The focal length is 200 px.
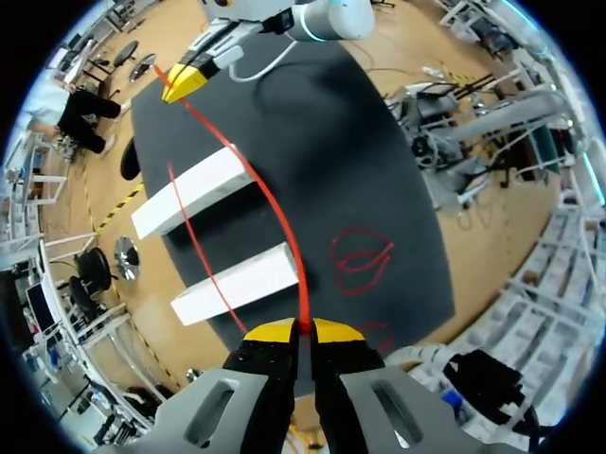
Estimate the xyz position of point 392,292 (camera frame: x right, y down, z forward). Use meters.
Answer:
(0.227, 0.157, 0.489)

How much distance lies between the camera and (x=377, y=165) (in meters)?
0.448

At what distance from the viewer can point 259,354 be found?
0.064 metres

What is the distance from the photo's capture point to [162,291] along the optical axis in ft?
4.005

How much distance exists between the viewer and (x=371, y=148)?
443mm

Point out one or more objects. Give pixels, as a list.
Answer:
- thin red tape (275, 203)

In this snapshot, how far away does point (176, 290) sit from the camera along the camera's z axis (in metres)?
1.229

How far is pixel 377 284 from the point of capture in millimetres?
482

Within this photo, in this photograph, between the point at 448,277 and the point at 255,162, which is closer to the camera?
the point at 255,162

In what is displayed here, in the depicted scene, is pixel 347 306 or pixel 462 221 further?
pixel 462 221

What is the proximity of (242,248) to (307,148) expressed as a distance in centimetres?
27.4

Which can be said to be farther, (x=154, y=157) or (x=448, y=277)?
(x=448, y=277)

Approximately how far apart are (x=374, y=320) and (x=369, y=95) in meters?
0.615

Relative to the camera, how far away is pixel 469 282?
1431 mm

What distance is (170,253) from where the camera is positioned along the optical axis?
43.5 centimetres

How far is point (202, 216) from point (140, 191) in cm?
125.5

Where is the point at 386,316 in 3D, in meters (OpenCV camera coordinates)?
(0.220, 0.230, 0.497)

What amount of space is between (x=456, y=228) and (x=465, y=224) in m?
0.125
